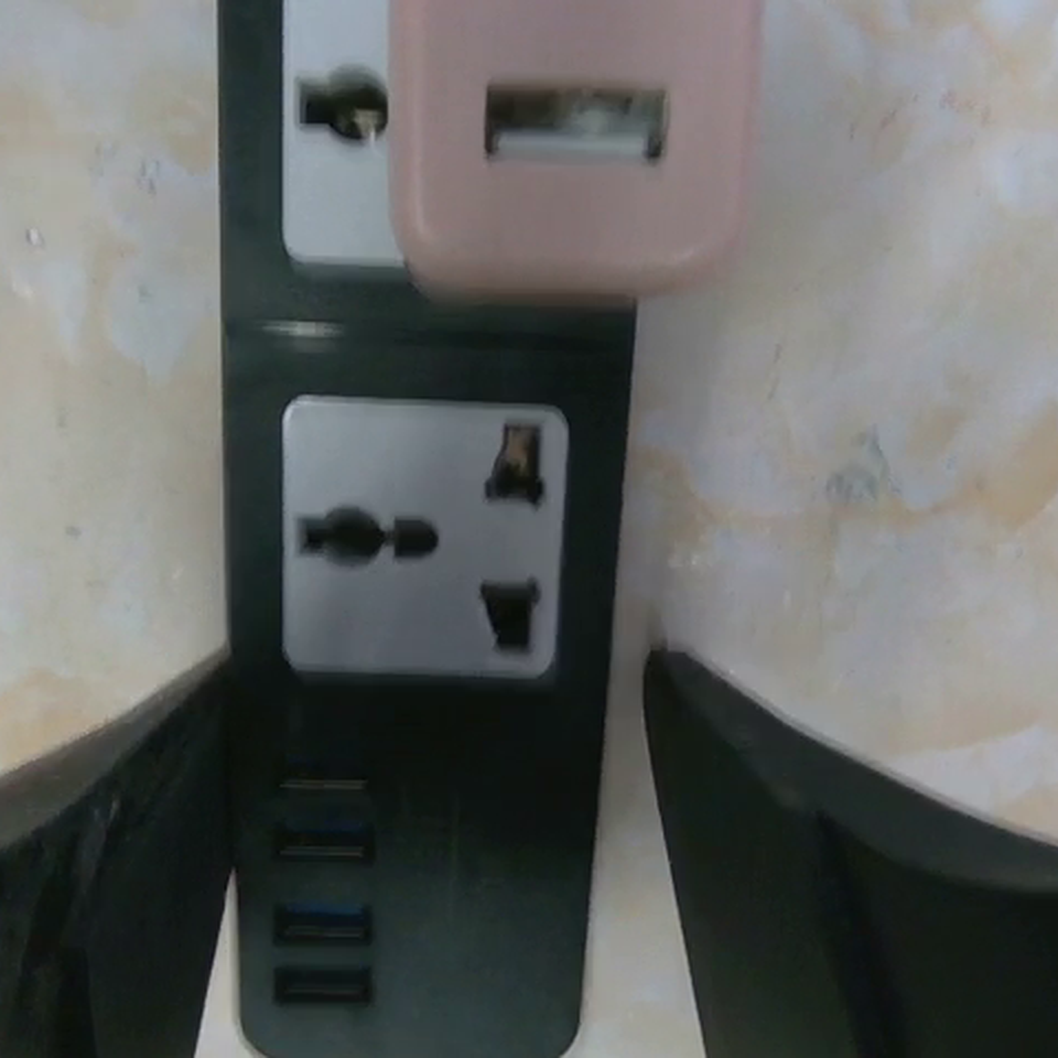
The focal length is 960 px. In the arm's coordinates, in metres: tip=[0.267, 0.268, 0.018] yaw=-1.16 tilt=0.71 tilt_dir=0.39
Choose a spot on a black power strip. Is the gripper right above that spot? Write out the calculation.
Black power strip: at (426, 662)
Spot straight below the gripper: (457, 666)
Error right in the image ≈ -0.005 m
Error up in the image ≈ 0.009 m
Image right, in the arm's axes = (cos(yaw), sin(yaw)) = (cos(-1.16), sin(-1.16)) = (0.399, -0.917)
Image up, in the arm's axes = (-sin(yaw), cos(yaw)) = (0.917, 0.399)
Move = error right * image right + error up * image up = -0.005 * (0.399, -0.917) + 0.009 * (0.917, 0.399) = (0.006, 0.008) m
Goal = tip + move = (0.267, 0.268) + (0.006, 0.008) = (0.273, 0.276) m
Length of the move = sqrt(0.006^2 + 0.008^2) = 0.010 m
Lined up (within 0.02 m)? 0.010 < 0.02, so yes
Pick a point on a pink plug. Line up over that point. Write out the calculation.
Pink plug: at (574, 137)
Spot straight below the gripper: (457, 666)
Error right in the image ≈ 0.008 m
Error up in the image ≈ 0.062 m
Image right, in the arm's axes = (cos(yaw), sin(yaw)) = (cos(-1.16), sin(-1.16)) = (0.399, -0.917)
Image up, in the arm's axes = (-sin(yaw), cos(yaw)) = (0.917, 0.399)
Move = error right * image right + error up * image up = 0.008 * (0.399, -0.917) + 0.062 * (0.917, 0.399) = (0.060, 0.017) m
Goal = tip + move = (0.267, 0.268) + (0.060, 0.017) = (0.327, 0.285) m
Length of the move = sqrt(0.060^2 + 0.017^2) = 0.062 m
Lined up already (within 0.02 m)? 0.062 >= 0.02, so no
